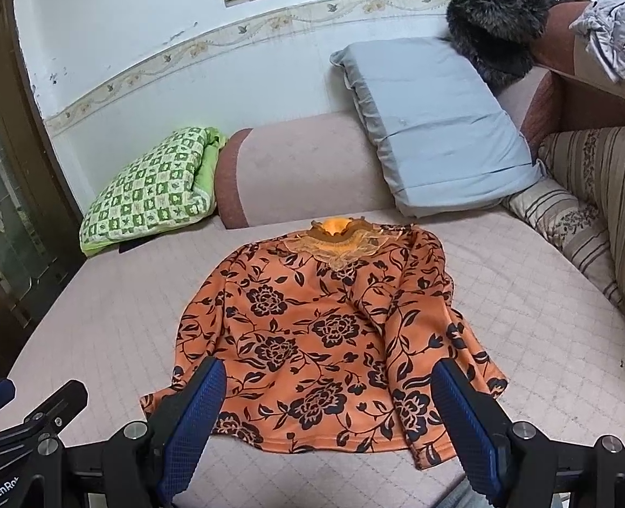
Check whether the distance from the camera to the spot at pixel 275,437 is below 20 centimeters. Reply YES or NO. NO.
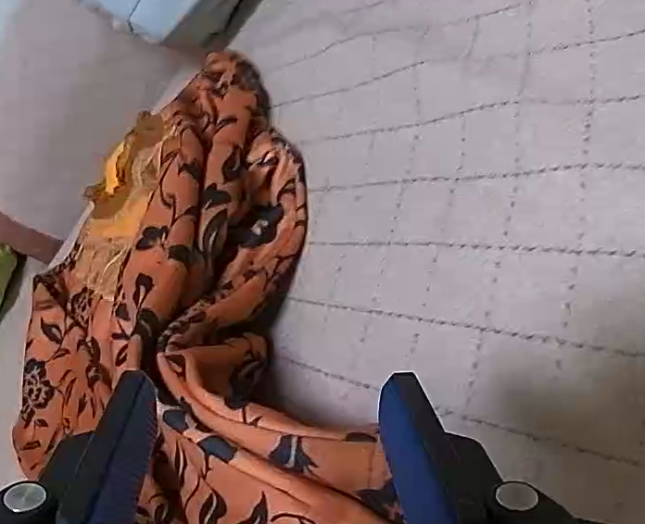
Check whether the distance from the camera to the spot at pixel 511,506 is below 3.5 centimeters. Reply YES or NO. NO.
